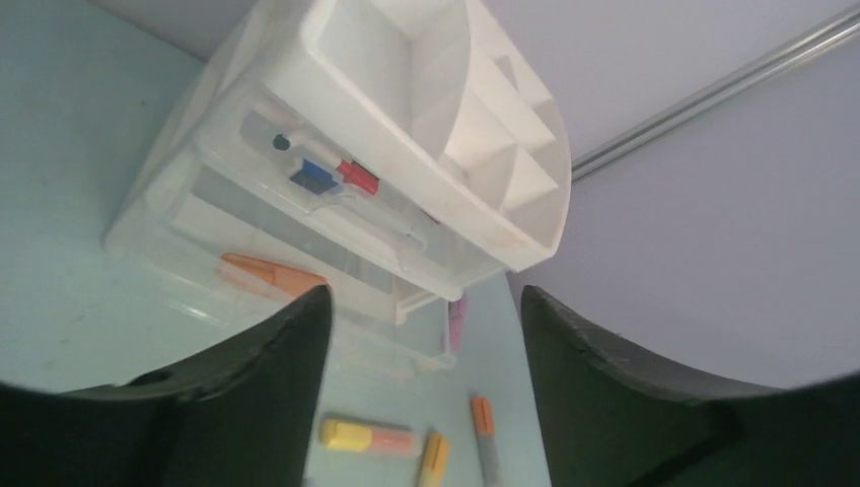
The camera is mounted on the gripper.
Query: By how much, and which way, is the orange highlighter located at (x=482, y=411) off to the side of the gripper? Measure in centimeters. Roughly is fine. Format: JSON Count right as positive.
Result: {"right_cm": 6}
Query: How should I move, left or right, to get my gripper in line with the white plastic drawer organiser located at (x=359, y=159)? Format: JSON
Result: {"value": "left"}
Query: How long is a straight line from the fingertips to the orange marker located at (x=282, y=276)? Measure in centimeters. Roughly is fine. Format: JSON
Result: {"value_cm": 19}
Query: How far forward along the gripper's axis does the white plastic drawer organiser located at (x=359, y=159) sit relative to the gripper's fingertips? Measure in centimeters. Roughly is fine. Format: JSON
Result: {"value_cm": 11}
